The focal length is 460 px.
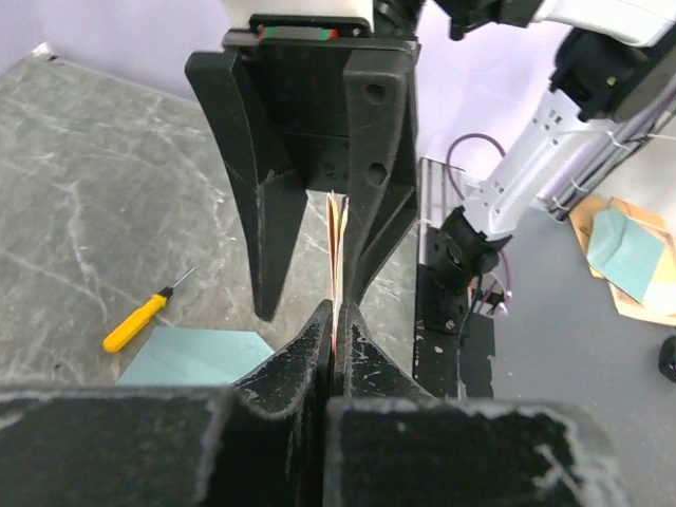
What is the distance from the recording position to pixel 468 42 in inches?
28.42

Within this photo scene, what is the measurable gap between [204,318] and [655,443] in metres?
0.66

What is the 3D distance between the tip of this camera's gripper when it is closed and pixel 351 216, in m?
0.06

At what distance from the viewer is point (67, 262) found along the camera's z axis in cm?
57.4

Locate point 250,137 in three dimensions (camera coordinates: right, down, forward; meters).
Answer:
(-0.035, -0.047, 0.189)

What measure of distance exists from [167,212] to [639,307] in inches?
32.36

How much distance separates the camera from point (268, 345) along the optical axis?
551 mm

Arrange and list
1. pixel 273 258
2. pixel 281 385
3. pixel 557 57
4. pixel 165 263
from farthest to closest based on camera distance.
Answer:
pixel 165 263, pixel 557 57, pixel 273 258, pixel 281 385

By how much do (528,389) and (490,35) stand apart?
0.54m

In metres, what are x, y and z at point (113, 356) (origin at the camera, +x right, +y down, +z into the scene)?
(-0.251, 0.115, 0.519)

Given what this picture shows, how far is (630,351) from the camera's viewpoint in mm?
736

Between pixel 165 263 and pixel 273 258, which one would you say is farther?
pixel 165 263

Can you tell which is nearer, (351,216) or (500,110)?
(351,216)

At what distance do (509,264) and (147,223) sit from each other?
0.58 metres

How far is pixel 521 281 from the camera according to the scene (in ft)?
2.51

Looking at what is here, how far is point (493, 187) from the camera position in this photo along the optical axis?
1.822ft

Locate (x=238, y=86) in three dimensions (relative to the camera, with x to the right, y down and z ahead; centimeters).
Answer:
(-3.8, -6.4, 17.6)

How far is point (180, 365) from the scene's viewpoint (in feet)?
1.74

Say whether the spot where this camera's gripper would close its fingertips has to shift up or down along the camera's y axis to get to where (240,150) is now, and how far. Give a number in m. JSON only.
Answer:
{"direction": "up", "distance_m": 0.062}

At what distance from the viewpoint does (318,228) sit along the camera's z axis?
72.0 cm

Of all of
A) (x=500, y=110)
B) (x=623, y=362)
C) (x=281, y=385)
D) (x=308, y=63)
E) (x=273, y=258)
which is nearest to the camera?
(x=281, y=385)

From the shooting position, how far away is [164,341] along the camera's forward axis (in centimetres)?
54.5

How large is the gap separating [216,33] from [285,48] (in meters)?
0.69

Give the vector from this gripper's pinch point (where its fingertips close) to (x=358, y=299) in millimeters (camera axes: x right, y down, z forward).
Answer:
(9, 4, 70)

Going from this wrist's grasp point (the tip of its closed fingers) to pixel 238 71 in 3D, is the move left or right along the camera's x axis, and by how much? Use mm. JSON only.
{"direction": "left", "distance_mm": 39}

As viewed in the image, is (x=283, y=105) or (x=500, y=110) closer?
(x=283, y=105)

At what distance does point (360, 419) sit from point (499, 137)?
0.90 m
